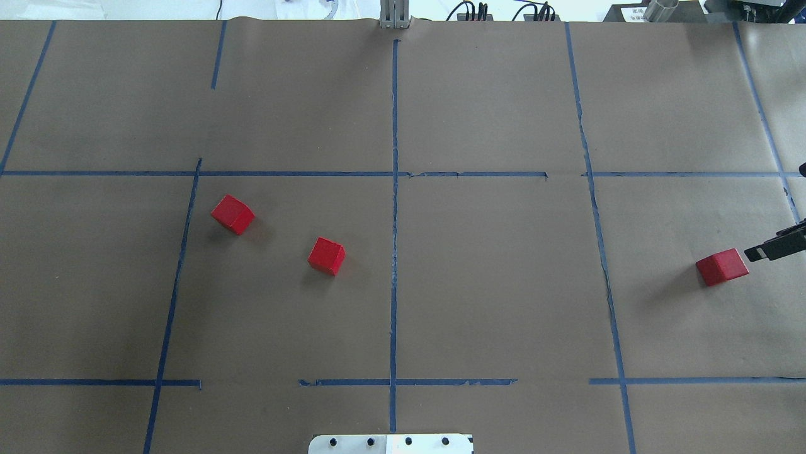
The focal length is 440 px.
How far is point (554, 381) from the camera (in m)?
0.76
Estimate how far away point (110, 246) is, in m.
0.83
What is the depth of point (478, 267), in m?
0.83
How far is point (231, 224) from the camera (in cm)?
81.5
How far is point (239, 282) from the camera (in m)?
0.82
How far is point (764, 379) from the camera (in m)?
0.76
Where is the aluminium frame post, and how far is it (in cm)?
(394, 14), 99.4 cm
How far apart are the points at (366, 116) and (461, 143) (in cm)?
21.2
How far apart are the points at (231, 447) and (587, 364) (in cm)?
61.4
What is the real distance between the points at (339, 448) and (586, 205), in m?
0.64
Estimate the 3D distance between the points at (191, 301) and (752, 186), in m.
1.12
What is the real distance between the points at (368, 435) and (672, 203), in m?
0.73
